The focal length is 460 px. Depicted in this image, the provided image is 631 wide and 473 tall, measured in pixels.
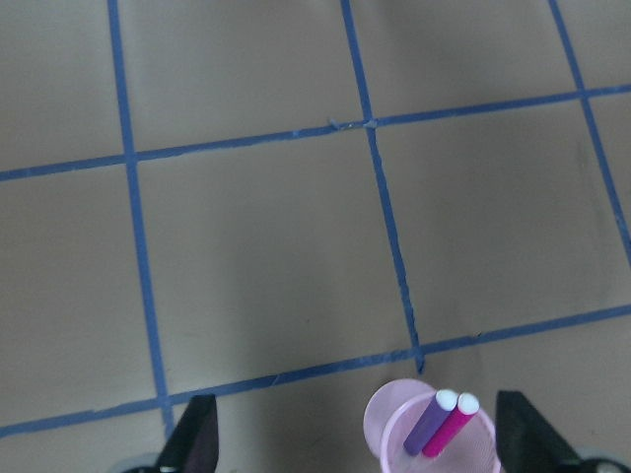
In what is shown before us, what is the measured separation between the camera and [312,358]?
17.08 inches

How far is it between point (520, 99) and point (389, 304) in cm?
26.7

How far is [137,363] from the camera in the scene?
422 millimetres

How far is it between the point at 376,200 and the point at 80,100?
31.6 centimetres

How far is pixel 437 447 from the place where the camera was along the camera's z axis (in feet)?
1.205

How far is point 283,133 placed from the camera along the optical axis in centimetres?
47.1

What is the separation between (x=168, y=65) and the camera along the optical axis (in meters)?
0.475

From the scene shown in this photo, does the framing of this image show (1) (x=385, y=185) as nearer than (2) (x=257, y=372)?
No

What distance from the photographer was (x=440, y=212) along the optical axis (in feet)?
1.534

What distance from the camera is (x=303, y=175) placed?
46.4 cm

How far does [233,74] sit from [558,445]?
454 mm

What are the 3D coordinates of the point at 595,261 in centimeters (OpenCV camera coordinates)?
(28.5, 2.4, 47.0)

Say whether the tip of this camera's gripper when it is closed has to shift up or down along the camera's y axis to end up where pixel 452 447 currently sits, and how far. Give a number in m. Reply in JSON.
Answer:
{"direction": "down", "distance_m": 0.125}

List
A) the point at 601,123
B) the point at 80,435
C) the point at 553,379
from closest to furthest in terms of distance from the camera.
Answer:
the point at 80,435, the point at 553,379, the point at 601,123

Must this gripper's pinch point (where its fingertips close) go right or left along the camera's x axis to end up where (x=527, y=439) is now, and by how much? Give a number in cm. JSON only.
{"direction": "right", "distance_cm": 4.4}

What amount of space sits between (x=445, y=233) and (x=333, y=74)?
0.204 meters

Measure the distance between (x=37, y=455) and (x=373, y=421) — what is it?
29.8 centimetres

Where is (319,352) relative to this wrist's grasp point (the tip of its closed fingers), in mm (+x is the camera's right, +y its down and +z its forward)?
(-11, 51, 275)

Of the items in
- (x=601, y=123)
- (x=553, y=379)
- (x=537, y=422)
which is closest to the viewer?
(x=537, y=422)

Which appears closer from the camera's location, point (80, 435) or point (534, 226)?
point (80, 435)

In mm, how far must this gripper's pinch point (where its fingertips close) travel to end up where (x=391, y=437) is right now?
218

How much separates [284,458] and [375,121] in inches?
13.46

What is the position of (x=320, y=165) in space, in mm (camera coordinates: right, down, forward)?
(3, -75, 468)

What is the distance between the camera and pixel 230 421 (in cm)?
41.9

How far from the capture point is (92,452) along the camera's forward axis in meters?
0.407

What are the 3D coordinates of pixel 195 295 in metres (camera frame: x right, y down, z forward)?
(-0.117, 0.054, 0.437)

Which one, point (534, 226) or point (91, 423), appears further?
point (534, 226)
